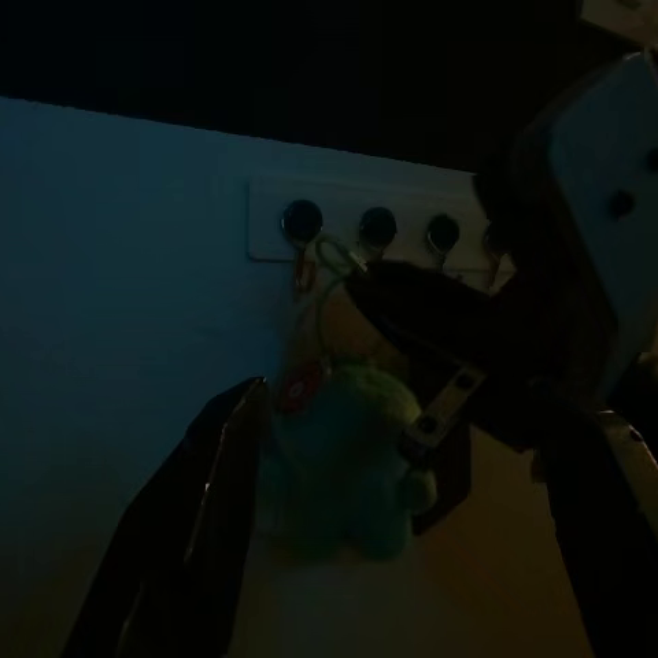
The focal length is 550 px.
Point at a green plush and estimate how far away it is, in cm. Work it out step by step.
Pixel: (336, 480)
Endpoints: (346, 366), (346, 542)
Size in pixels = 542 - 366 = 176 px
Physical size ≈ 7.5 cm
Distance from the camera = focal length × physical size / size in pixels = 550 × 7.5 / 176 = 23.4 cm
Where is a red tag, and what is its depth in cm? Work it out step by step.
Pixel: (302, 383)
Endpoints: (281, 413), (317, 361)
Size in pixels = √((317 - 281)² + (413 - 361)²) = 63 px
Physical size ≈ 2.7 cm
Distance from the camera = focal length × physical size / size in pixels = 550 × 2.7 / 63 = 23.6 cm
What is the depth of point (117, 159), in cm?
21.4
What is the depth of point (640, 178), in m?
0.131
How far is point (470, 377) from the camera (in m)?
0.181
